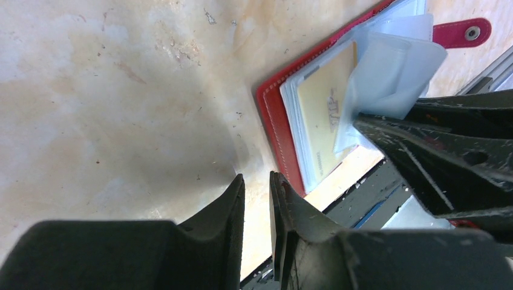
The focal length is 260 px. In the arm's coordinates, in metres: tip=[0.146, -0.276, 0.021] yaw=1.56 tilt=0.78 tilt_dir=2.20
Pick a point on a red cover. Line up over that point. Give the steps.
Red cover: at (270, 101)
Spot straight below the gripper: (249, 171)
Error right in the picture ~ 0.010 m
Error up in the picture ~ 0.042 m
Picture right, in the arm's axes = (cos(yaw), sin(yaw)) = (cos(1.56), sin(1.56)) = (0.011, 1.000)
Picture up, in the arm's axes = (-sin(yaw), cos(yaw)) = (-1.000, 0.011)
Move = error right * picture right + error up * picture up = 0.010 * (0.011, 1.000) + 0.042 * (-1.000, 0.011) = (-0.042, 0.010) m
New position = tip + move = (0.146, -0.276) + (-0.042, 0.010) = (0.104, -0.266) m
Distance to move = sqrt((-0.042)**2 + 0.010**2) = 0.043 m
Lined up already (within 0.02 m)? 0.043 >= 0.02, so no
